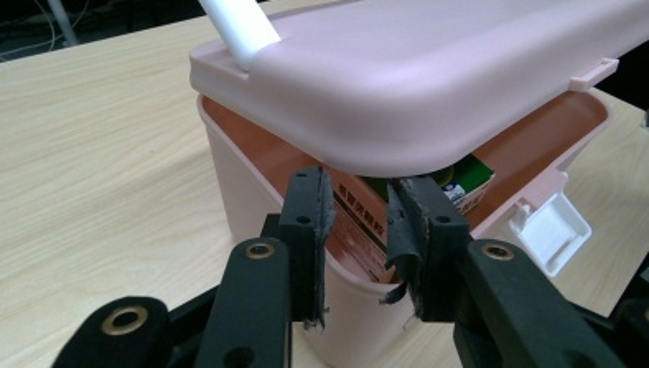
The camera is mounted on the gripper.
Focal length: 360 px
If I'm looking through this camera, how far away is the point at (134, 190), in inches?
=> Roughly 12.1 in from the viewpoint.
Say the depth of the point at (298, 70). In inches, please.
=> Maybe 4.5 in.
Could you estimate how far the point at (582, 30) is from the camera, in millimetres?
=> Roughly 159 mm from the viewpoint.
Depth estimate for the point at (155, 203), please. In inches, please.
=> The depth is 11.8 in.
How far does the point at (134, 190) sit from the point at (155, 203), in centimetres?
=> Straight line: 2.6 cm.
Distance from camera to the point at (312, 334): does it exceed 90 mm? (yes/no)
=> Yes.
